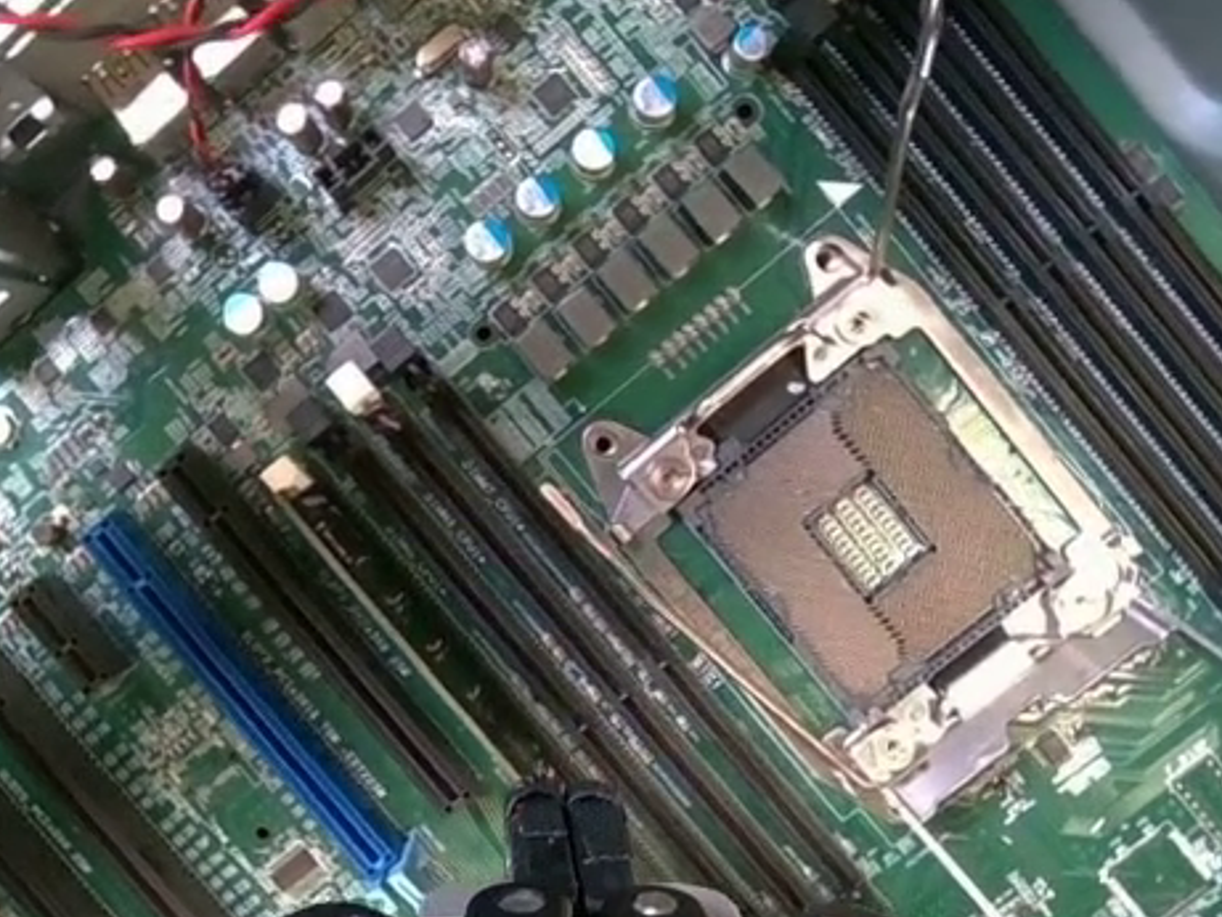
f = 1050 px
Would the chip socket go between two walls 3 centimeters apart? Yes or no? No
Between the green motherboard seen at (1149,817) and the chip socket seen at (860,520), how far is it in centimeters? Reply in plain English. The distance from the chip socket seen at (860,520) to the green motherboard seen at (1149,817) is 8.4 centimeters.
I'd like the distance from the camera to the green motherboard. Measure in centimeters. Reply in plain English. The scene depth at the green motherboard is 20.7 centimeters.
